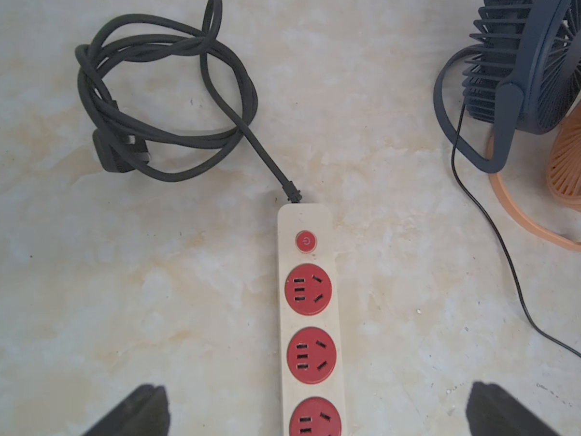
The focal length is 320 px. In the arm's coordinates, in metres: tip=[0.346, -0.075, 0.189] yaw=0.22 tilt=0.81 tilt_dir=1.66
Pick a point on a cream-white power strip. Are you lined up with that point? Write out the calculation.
Cream-white power strip: at (310, 339)
Going straight down, the gripper lands at: (279, 352)
Error right in the image ≈ 0.024 m
Error up in the image ≈ 0.009 m
Image right, in the arm's axes = (cos(yaw), sin(yaw)) = (cos(0.22), sin(0.22)) = (0.976, 0.218)
Image up, in the arm's axes = (-sin(yaw), cos(yaw)) = (-0.218, 0.976)
Move = error right × image right + error up × image up = 0.024 × (0.976, 0.218) + 0.009 × (-0.218, 0.976) = (0.021, 0.014) m
Goal = tip + move = (0.346, -0.075) + (0.021, 0.014) = (0.367, -0.061) m
Distance to move = √(0.021² + 0.014²) = 0.025 m
Lined up (within 0.02 m)? 0.025 ≥ 0.02, so no
